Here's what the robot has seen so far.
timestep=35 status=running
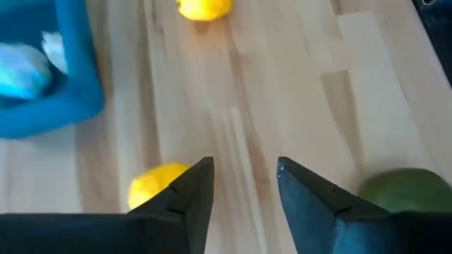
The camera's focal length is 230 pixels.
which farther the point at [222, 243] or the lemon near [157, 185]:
The point at [222, 243].
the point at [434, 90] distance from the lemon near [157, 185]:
295 millimetres.
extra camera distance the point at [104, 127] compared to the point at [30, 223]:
204 millimetres.
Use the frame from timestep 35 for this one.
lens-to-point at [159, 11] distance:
272 millimetres.
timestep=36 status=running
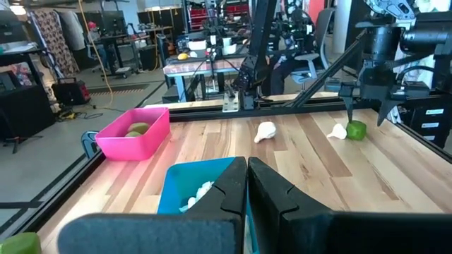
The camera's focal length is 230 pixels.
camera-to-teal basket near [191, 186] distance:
402 millimetres.
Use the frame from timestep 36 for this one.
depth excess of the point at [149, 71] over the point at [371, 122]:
4984 millimetres.
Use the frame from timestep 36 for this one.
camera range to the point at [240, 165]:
95 millimetres.
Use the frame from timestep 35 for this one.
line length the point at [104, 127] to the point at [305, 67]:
225 millimetres.
